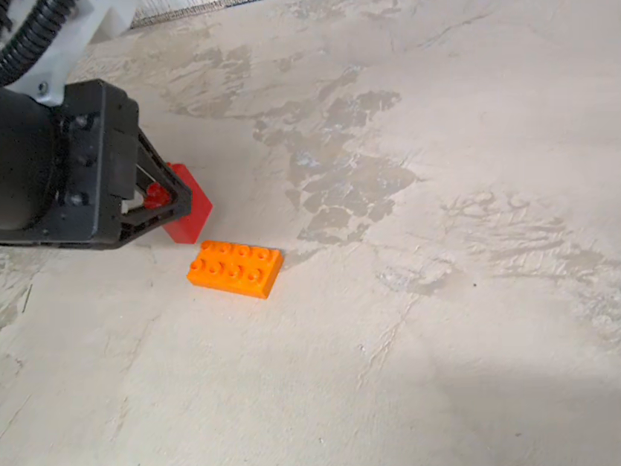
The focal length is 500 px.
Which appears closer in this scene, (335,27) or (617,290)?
(617,290)

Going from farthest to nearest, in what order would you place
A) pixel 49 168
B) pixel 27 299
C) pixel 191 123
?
1. pixel 191 123
2. pixel 27 299
3. pixel 49 168

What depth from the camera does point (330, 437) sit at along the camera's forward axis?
0.27 metres

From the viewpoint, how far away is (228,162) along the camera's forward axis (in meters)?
0.43

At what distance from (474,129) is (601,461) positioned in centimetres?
22.3

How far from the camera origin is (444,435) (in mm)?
247

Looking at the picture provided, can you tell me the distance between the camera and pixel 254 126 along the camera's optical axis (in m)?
0.45

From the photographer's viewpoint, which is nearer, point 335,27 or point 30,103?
point 30,103

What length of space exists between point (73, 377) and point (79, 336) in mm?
31

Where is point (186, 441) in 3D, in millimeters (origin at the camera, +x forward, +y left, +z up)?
(294, 73, -116)

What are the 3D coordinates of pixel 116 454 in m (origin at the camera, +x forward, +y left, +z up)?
(0.304, 0.119, -0.127)

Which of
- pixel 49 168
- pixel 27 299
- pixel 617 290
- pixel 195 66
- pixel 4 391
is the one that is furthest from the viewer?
pixel 195 66

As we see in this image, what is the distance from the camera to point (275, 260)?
343 millimetres

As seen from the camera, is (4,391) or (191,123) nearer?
(4,391)

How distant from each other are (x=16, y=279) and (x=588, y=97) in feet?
1.54

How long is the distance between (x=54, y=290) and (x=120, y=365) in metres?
0.11

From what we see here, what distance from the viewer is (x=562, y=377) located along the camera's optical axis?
24.6cm

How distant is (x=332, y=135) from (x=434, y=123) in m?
0.08

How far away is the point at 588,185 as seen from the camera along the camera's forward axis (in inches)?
12.08

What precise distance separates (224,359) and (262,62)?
0.30 meters

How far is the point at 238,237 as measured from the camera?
380 millimetres

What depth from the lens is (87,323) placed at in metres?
0.38

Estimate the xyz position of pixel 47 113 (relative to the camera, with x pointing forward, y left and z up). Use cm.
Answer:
(23.6, 11.9, 5.0)
